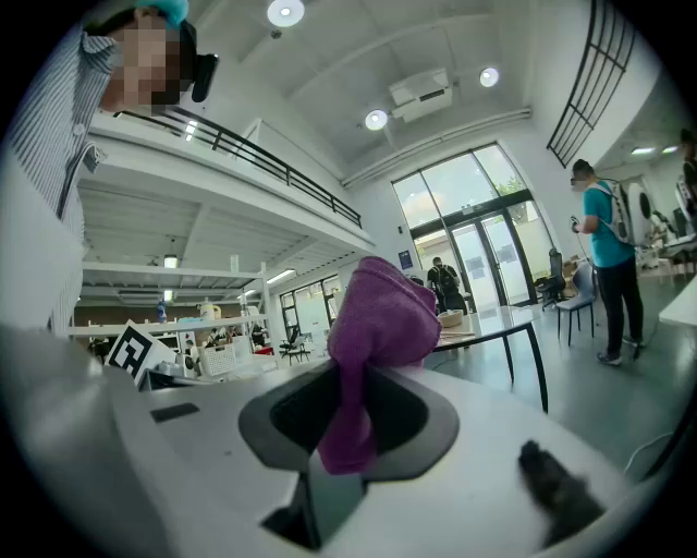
<question>I need the actual distance from pixel (305, 230) to pixel (332, 298), not the on-screen one. [m] Leave out the unit.</question>
<answer>3.30</answer>
<question>I'm checking: the cloth at (377, 317) further than 0.05 m from the camera? (Y/N)</question>
<answer>Y</answer>
<question>How far does pixel (241, 145) lie from the point of view of this shot in m? Leave out the unit.</question>
<answer>2.05</answer>
<question>What is the distance between the camera and pixel (499, 255) in m? Leave out the unit.</question>
<answer>3.21</answer>
<question>Would you say pixel (312, 335) lies more than 3 m from where the camera is? (Y/N)</question>
<answer>Y</answer>
<question>What's the 3D distance the cloth at (377, 317) to pixel (405, 205) in m? Leave out the unit.</question>
<answer>5.11</answer>
<question>What's the depth of pixel (405, 205) in this frame in m? Leave out the unit.</question>
<answer>4.46</answer>
